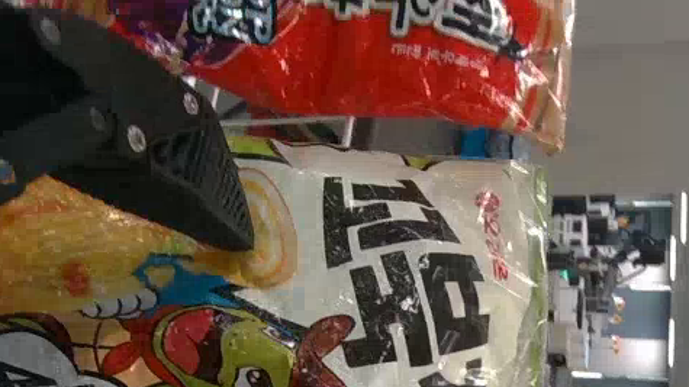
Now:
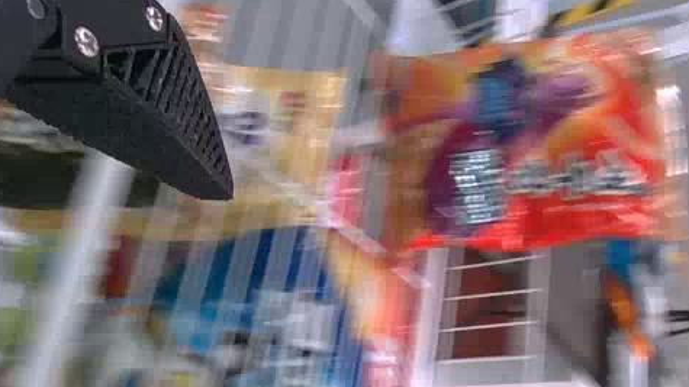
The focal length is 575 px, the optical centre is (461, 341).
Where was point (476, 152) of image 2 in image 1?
out of view
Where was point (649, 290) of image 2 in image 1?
hidden
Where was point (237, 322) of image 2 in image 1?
out of view
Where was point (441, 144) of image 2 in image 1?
out of view
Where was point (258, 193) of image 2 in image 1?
out of view
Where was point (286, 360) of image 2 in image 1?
out of view
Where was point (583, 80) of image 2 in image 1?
out of view
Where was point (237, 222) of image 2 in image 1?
out of view
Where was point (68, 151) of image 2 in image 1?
out of view
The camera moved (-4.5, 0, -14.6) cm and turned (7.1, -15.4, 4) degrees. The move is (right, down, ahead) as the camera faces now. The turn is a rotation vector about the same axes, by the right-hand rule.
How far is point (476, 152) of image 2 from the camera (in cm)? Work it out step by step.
Match in image 1: out of view, so can't triangulate
Estimated depth ≈ 39.2 cm
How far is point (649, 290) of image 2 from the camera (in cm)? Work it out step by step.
Match in image 1: hidden, so can't triangulate
Estimated depth ≈ 152.6 cm
